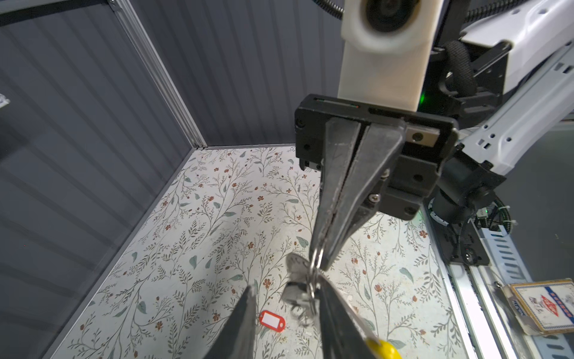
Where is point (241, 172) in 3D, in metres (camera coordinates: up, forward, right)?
(0.020, 0.631, -0.143)

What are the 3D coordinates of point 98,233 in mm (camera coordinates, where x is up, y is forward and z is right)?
(-123, 493, -464)

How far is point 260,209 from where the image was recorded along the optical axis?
52.3cm

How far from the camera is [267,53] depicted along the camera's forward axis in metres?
0.555

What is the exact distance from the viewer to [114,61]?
52.7cm

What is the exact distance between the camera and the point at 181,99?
703 millimetres

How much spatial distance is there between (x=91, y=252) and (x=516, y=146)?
0.840 meters

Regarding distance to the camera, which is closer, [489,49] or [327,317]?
[327,317]

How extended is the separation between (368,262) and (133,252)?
1.817 feet

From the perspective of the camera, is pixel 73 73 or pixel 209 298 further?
pixel 73 73

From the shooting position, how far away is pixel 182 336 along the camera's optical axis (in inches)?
14.30

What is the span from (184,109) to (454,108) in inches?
30.45

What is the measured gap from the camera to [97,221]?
19.39 inches

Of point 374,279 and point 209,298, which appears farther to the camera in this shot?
point 209,298

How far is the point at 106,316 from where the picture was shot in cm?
41.2

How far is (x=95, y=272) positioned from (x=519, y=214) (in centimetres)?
94.5

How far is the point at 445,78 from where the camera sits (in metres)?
0.178
